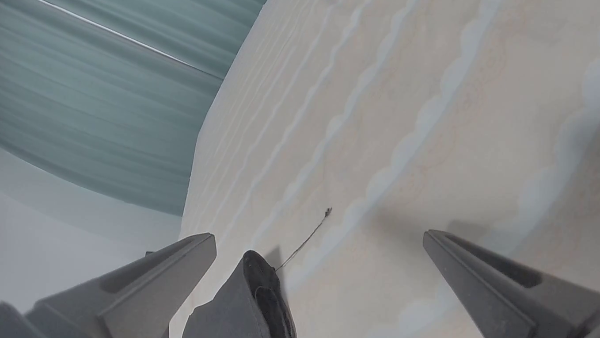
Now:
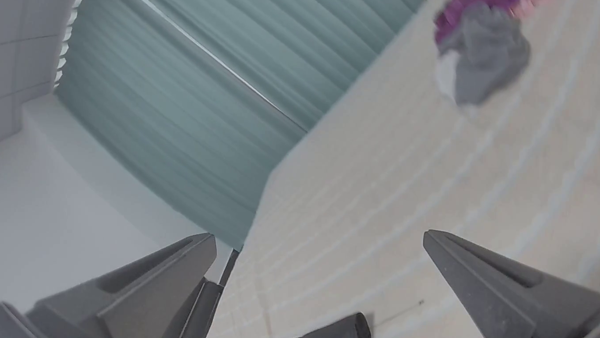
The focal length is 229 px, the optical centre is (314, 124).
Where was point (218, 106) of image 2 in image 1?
[129, 81]
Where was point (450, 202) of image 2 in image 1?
[312, 115]
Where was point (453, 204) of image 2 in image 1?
[315, 117]
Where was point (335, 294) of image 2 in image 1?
[226, 255]
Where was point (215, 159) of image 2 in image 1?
[145, 137]
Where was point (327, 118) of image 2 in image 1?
[236, 62]
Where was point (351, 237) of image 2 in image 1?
[237, 183]
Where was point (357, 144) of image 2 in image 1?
[249, 78]
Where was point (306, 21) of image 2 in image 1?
out of view
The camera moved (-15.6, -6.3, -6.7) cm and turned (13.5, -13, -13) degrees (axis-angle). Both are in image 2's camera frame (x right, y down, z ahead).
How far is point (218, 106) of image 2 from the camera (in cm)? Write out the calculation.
Same point in image 1: (129, 81)
Lens distortion: too large to triangulate
Depth by eye ~ 174.3 cm
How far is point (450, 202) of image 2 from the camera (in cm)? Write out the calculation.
Same point in image 1: (312, 115)
Lens distortion: too large to triangulate
Depth by eye ~ 30.4 cm
